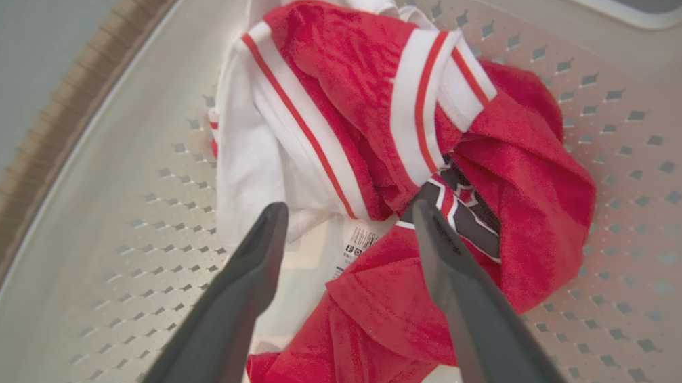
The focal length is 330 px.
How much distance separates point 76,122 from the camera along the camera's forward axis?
0.384 ft

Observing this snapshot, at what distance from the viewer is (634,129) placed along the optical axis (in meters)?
0.136

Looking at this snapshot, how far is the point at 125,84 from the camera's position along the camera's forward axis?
0.412ft

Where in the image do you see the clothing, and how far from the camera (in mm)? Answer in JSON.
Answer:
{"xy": [361, 122], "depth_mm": 153}

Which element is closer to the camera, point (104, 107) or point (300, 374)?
point (104, 107)

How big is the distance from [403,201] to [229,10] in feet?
0.385

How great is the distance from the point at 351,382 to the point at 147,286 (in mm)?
119

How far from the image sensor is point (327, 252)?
0.759 ft

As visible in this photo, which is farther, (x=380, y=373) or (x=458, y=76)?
(x=380, y=373)

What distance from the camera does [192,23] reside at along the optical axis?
13.4cm

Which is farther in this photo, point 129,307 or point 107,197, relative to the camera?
point 129,307

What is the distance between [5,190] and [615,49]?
0.739 feet

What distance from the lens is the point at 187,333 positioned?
0.066 m

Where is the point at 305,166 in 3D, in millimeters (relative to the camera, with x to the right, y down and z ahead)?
(-19, -14, 181)

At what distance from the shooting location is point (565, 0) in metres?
0.119

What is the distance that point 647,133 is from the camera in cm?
13.1

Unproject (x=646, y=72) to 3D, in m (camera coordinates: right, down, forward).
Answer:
(0.121, -0.047, 0.119)

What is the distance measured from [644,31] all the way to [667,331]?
0.366ft
